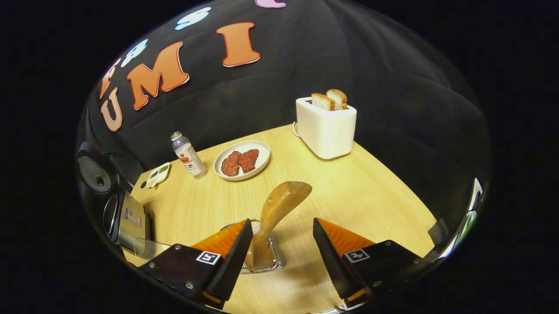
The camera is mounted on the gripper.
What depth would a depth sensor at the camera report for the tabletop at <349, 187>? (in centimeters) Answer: 29.2 cm
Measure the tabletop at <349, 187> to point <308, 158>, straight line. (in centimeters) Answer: 15.6 cm
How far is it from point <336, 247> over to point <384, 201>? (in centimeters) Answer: 24.9 cm
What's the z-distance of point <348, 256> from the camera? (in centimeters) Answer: 6.1 cm
